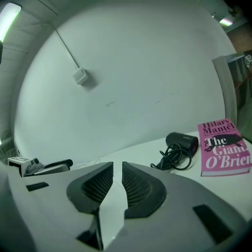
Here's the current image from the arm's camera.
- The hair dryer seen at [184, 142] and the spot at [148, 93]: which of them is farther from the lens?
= spot at [148, 93]
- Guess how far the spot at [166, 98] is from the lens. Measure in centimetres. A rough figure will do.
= 43
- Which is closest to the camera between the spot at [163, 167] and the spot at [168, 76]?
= spot at [163, 167]
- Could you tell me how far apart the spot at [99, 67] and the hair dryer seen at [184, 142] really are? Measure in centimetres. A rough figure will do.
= 58
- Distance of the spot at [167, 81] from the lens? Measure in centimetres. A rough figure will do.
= 40
